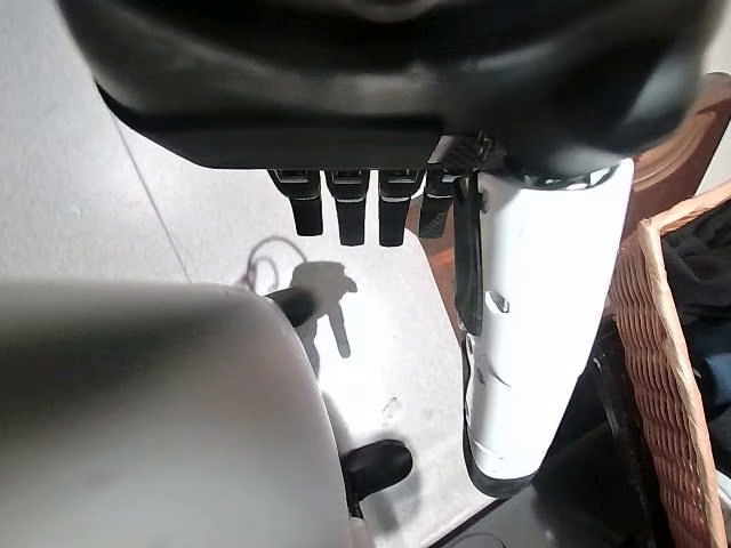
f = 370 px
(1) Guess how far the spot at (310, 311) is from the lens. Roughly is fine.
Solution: 0.61m
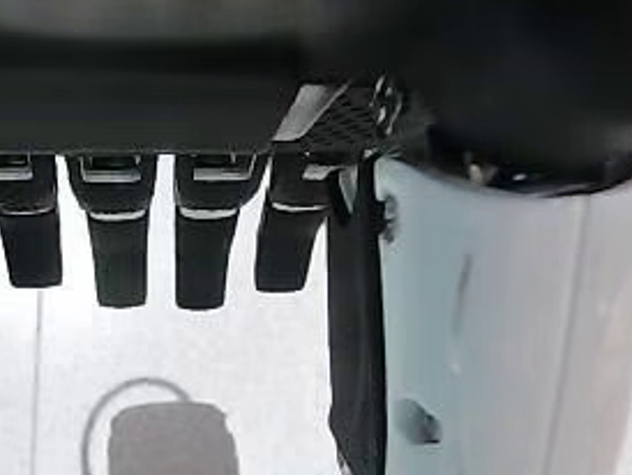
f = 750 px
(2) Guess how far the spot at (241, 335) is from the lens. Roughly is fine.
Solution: 0.54m
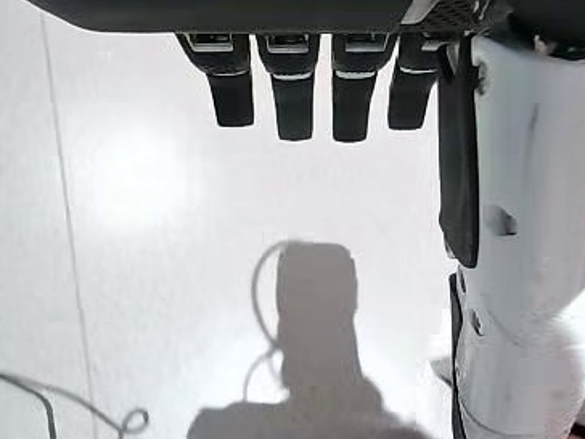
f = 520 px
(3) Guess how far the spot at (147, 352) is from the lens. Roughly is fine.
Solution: 0.60m
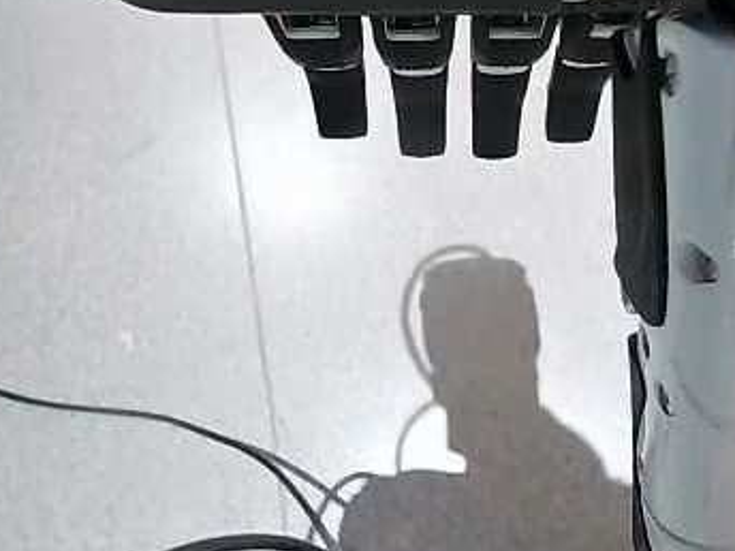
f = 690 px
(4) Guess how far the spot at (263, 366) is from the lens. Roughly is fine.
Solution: 0.56m
